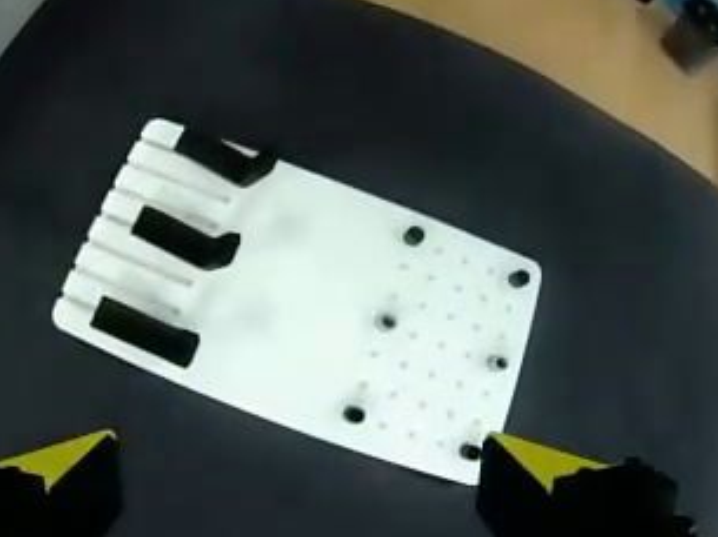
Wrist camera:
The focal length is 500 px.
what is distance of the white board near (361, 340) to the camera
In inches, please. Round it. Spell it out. twelve inches
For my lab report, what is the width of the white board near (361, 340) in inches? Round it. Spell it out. six inches
